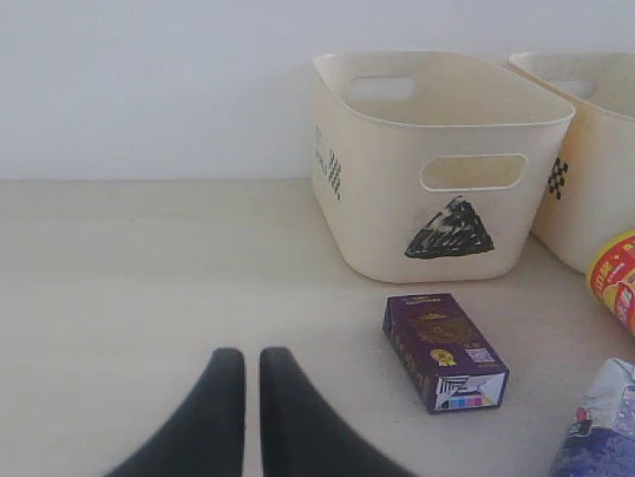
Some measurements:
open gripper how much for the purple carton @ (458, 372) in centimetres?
5.4 cm
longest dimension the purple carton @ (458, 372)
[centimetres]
9.1 cm
